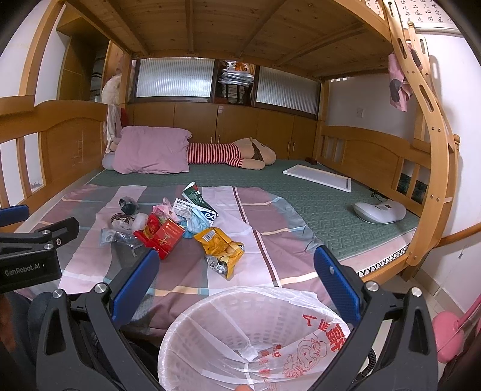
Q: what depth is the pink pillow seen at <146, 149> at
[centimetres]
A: Roughly 103.7 centimetres.
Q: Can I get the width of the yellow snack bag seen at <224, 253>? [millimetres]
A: Roughly 113 millimetres.
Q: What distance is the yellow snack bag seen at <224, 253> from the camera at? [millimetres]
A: Roughly 405 millimetres.
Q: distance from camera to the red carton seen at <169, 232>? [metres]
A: Roughly 0.437 metres.
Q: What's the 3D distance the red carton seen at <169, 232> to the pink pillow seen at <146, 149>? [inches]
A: Roughly 32.1 inches.
